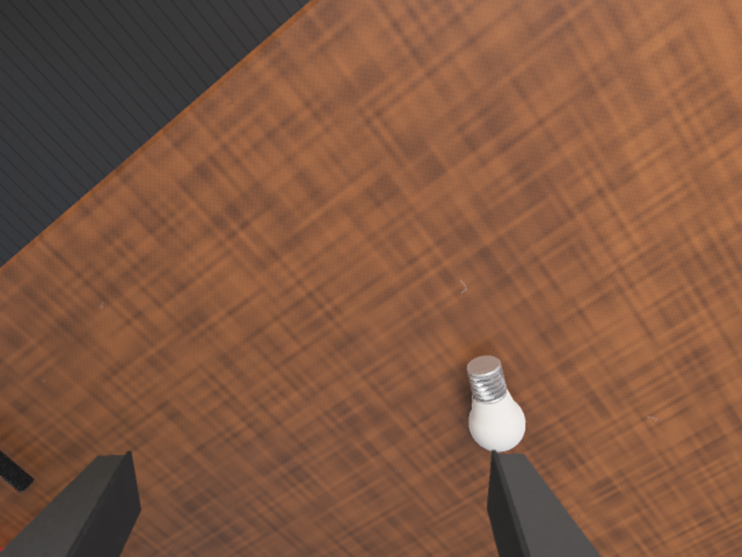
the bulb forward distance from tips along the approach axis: 4.4 inches
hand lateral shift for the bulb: Right by 2.3 inches
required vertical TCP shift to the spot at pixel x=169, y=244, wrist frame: Up by 0.2 inches
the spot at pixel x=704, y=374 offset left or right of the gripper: Right by 5.9 inches
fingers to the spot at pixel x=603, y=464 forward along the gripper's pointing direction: 5.2 inches
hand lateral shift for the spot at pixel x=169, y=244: Left by 2.5 inches
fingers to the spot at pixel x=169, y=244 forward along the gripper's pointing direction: 5.0 inches
